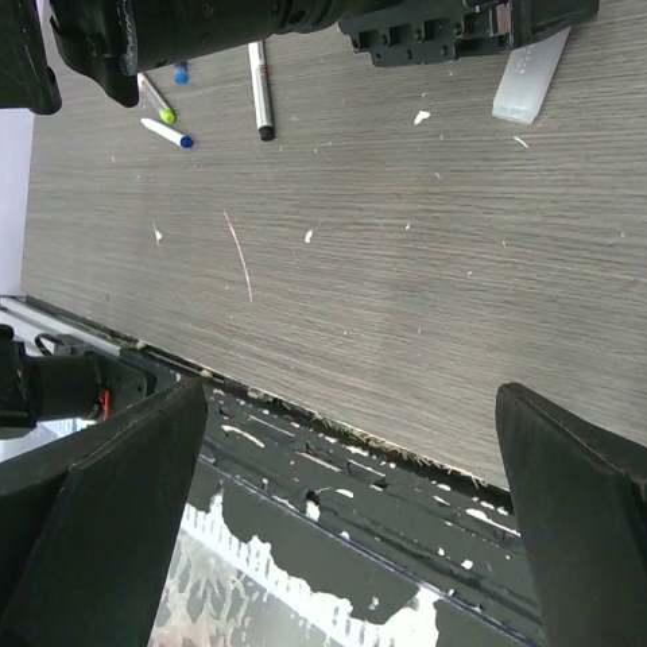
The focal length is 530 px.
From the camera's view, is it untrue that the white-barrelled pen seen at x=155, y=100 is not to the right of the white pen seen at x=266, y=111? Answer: no
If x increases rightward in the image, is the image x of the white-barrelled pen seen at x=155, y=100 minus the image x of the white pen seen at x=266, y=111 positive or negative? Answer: negative
